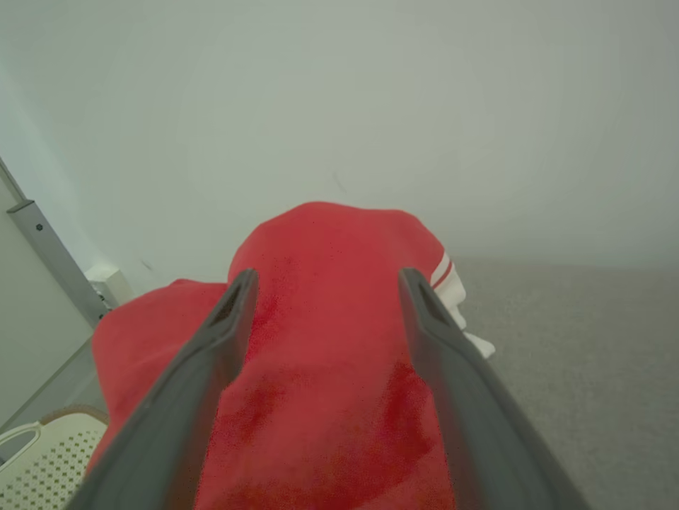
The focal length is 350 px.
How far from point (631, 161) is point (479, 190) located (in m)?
0.152

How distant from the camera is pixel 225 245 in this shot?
0.568 m

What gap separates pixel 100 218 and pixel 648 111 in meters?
0.797

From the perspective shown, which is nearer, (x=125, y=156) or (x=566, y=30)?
(x=566, y=30)

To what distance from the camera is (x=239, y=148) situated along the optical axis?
48.0 cm

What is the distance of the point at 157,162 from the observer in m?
0.519

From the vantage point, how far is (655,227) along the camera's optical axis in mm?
389

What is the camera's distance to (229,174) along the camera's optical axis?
503 millimetres

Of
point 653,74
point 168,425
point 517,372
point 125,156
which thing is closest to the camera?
point 168,425

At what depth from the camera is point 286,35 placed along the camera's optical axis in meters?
0.394

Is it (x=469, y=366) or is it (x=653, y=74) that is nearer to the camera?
(x=469, y=366)

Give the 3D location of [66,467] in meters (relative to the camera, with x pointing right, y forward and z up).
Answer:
(-0.374, 0.417, -0.292)

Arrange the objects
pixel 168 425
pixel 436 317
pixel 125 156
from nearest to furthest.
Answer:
1. pixel 168 425
2. pixel 436 317
3. pixel 125 156

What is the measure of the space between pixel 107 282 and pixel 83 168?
22.6 cm

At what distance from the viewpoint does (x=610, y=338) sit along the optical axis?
21.7 centimetres

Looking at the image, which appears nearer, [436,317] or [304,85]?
[436,317]

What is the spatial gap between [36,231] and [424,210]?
24.78 inches

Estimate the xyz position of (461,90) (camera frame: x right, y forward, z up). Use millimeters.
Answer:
(132, 378, 179)

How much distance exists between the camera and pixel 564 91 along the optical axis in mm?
353

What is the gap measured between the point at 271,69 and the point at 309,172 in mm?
132

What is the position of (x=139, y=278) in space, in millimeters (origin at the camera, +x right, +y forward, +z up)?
(-406, 663, -48)

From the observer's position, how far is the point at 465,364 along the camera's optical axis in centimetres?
7.5

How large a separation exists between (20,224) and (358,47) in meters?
0.587
